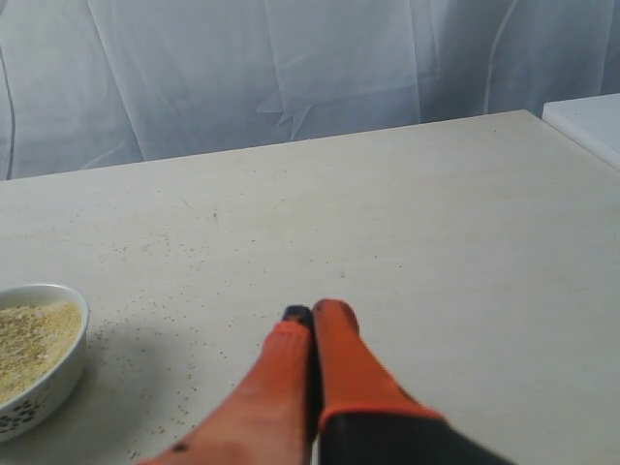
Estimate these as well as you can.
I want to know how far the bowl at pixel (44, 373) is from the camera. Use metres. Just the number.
0.31
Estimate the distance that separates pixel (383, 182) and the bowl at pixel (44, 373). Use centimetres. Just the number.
39
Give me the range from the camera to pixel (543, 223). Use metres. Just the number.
0.46
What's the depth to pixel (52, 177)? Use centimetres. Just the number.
66
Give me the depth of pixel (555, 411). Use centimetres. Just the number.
30
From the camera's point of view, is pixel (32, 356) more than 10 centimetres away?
Yes.
